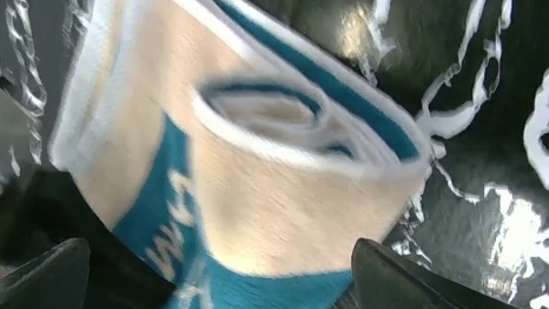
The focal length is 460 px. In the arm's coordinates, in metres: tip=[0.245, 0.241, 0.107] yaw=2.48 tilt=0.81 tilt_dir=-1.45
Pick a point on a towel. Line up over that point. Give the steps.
Towel: at (256, 215)
Going straight down, the gripper lands at: (264, 223)
Offset right in the picture ≈ -0.003 m
Offset up in the picture ≈ 0.003 m
Picture right, in the arm's axes = (cos(yaw), sin(yaw)) = (cos(2.48), sin(2.48)) = (-0.789, 0.614)
Picture up, in the arm's axes = (-sin(yaw), cos(yaw)) = (-0.614, -0.789)
Move = offset right * picture right + offset up * picture up = -0.003 * (-0.789, 0.614) + 0.003 * (-0.614, -0.789) = (0.001, -0.004) m
Target = tip + move = (0.245, 0.241) + (0.001, -0.004) = (0.246, 0.237) m
Length of the move = sqrt(0.001^2 + (-0.004)^2) = 0.004 m
Already lined up (within 0.02 m)? 0.004 < 0.02, so yes
